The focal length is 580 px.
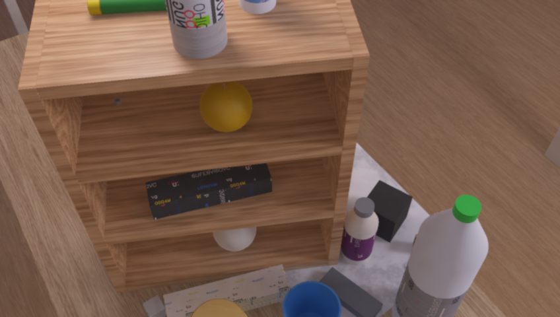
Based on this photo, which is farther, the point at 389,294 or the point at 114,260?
the point at 389,294

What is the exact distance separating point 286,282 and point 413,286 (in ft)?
0.704

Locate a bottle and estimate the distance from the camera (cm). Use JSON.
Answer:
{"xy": [442, 261], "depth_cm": 71.9}

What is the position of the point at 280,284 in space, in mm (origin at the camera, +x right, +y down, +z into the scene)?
(2, 199, 923)

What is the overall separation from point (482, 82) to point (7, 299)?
2.042 m

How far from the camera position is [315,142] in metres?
0.744

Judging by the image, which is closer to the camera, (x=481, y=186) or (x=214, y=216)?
(x=214, y=216)

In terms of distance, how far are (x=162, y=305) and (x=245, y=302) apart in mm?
131

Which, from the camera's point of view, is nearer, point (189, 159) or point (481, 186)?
point (189, 159)

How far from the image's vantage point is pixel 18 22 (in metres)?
1.935

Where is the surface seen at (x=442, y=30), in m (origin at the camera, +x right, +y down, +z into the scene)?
(0.767, -0.604, 2.763)

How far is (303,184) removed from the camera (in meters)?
0.885

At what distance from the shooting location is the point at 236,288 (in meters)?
0.919

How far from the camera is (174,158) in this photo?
728 millimetres

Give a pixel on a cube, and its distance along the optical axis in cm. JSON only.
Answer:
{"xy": [154, 307], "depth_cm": 91.0}

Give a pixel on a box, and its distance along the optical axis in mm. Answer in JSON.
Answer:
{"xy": [207, 189], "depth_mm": 838}

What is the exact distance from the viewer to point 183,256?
975 millimetres

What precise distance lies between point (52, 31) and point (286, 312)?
1.657ft

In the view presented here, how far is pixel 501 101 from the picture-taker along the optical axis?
247.0 cm

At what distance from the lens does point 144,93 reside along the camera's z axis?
0.800 metres
